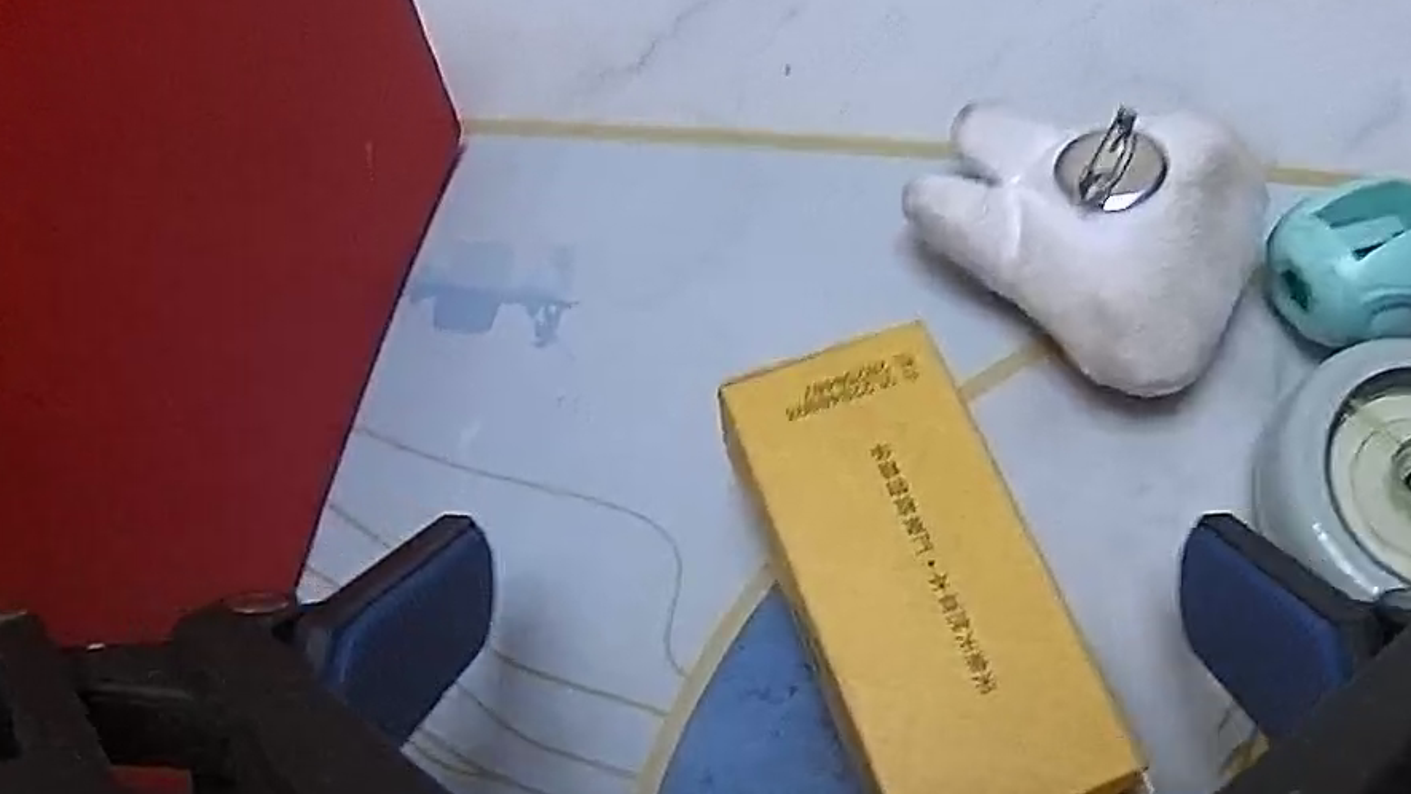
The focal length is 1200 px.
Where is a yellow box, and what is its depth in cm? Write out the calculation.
Pixel: (923, 589)
Edge pixels: (809, 648), (1036, 542)
Size in the image = √((1036 - 809)² + (648 - 542)²) = 251 px
Real size ≈ 3.1 cm
Depth = focal length · real size / size in the image = 1200 · 3.1 / 251 = 14.8 cm
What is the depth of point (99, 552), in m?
0.126
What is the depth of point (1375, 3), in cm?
24.8
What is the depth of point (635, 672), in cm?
16.8
